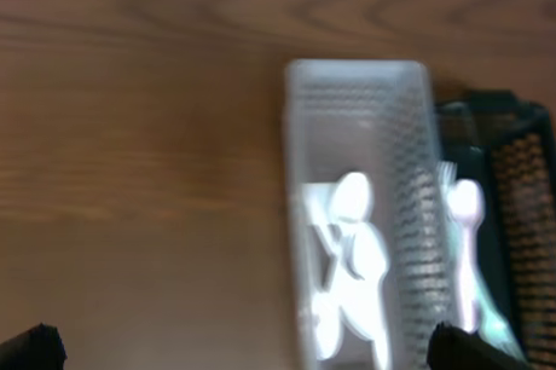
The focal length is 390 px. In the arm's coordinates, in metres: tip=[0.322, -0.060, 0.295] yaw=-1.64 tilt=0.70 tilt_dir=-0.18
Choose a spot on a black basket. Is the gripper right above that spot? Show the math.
Black basket: pixel (496, 127)
Where the gripper would land: (212, 315)
Gap right in the picture ≈ 0.284 m
Gap up in the picture ≈ 0.188 m
Picture right, in the arm's axes = (cos(yaw), sin(yaw)) = (cos(-1.64), sin(-1.64)) = (-0.069, -0.998)
Picture up, in the arm's axes = (-sin(yaw), cos(yaw)) = (0.998, -0.069)
Move = gap right × picture right + gap up × picture up = 0.284 × (-0.069, -0.998) + 0.188 × (0.998, -0.069) = (0.168, -0.296) m
Goal = tip + move = (0.322, -0.060) + (0.168, -0.296) = (0.490, -0.356) m
Length of the move = √(0.168² + (-0.296)²) = 0.340 m
Lined up (within 0.02 m)? 0.340 ≥ 0.02, so no
